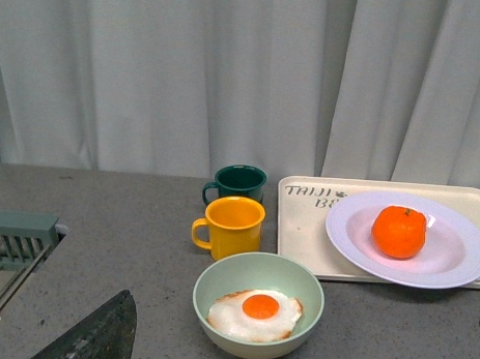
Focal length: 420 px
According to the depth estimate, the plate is 58 centimeters from the camera.
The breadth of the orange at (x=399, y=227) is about 7 centimeters.
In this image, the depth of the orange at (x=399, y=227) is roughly 55 centimeters.
